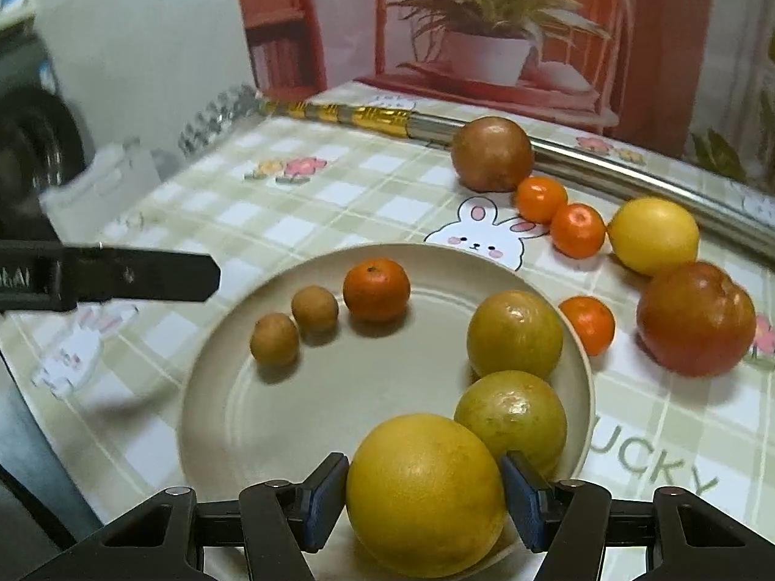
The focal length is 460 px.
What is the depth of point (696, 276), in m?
0.205
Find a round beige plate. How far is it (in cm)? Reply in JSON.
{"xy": [248, 429], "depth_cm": 21.9}
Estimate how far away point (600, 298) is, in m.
0.275
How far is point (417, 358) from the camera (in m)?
0.243
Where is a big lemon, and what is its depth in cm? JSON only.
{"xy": [424, 492], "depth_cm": 11.7}
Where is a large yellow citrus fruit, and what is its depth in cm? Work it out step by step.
Location: (515, 329)
Edges: (467, 333), (562, 335)
Apparent size = √((562 − 467)² + (335 − 333)²) = 95 px
Actual size ≈ 4.5 cm
Depth = focal length × actual size / apparent size = 460 × 4.5 / 95 = 21.8 cm
